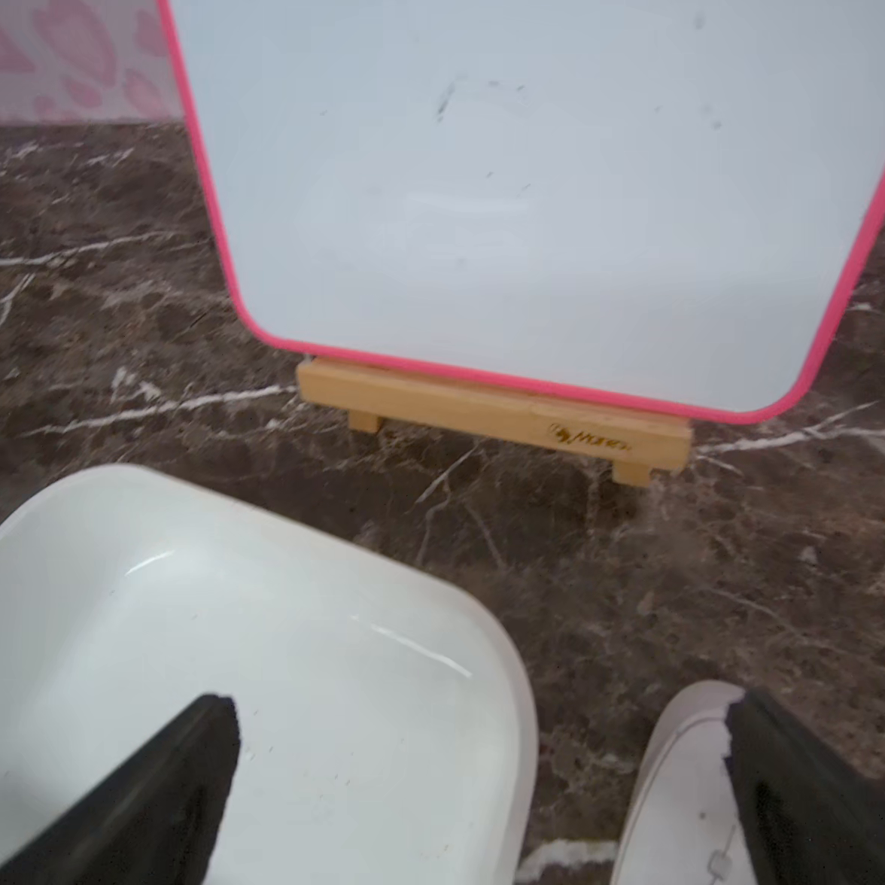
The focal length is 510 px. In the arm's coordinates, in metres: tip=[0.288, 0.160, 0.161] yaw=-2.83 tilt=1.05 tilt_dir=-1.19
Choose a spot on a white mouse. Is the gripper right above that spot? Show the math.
White mouse: pixel (679, 787)
Going straight down, the gripper lands at: (504, 754)
Error right in the image: about 0.063 m
Error up in the image: about -0.008 m
Image right, in the arm's axes = (cos(yaw), sin(yaw)) = (cos(-2.83), sin(-2.83)) = (-0.952, -0.307)
Image up, in the arm's axes = (-sin(yaw), cos(yaw)) = (0.307, -0.952)
Move = error right * image right + error up * image up = 0.063 * (-0.952, -0.307) + (-0.008) * (0.307, -0.952) = (-0.062, -0.012) m
Target = tip + move = (0.288, 0.160) + (-0.062, -0.012) = (0.226, 0.148) m
Distance to move = sqrt((-0.062)^2 + (-0.012)^2) = 0.063 m
Lined up (within 0.02 m)? 0.063 >= 0.02, so no
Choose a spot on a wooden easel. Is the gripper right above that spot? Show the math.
Wooden easel: pixel (492, 419)
Going straight down, the gripper lands at: (504, 754)
Error right in the image: about -0.002 m
Error up in the image: about 0.128 m
Image right, in the arm's axes = (cos(yaw), sin(yaw)) = (cos(-2.83), sin(-2.83)) = (-0.952, -0.307)
Image up, in the arm's axes = (-sin(yaw), cos(yaw)) = (0.307, -0.952)
Move = error right * image right + error up * image up = -0.002 * (-0.952, -0.307) + 0.128 * (0.307, -0.952) = (0.041, -0.121) m
Target = tip + move = (0.288, 0.160) + (0.041, -0.121) = (0.329, 0.039) m
Distance to move = sqrt(0.041^2 + (-0.121)^2) = 0.128 m
Lined up (within 0.02 m)? 0.128 >= 0.02, so no
